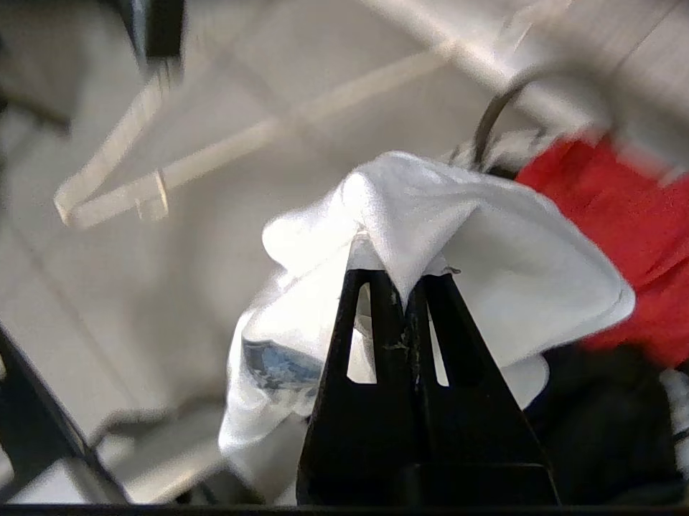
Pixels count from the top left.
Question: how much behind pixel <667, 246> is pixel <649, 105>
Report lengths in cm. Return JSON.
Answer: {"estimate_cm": 15.0}

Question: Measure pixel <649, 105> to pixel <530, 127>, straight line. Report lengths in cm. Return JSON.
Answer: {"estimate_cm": 26.3}

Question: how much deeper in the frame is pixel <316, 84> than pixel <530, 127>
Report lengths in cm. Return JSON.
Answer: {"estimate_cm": 16.3}

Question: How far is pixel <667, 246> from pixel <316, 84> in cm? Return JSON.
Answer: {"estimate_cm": 71.9}

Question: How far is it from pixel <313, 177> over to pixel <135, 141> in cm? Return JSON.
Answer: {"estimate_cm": 43.1}

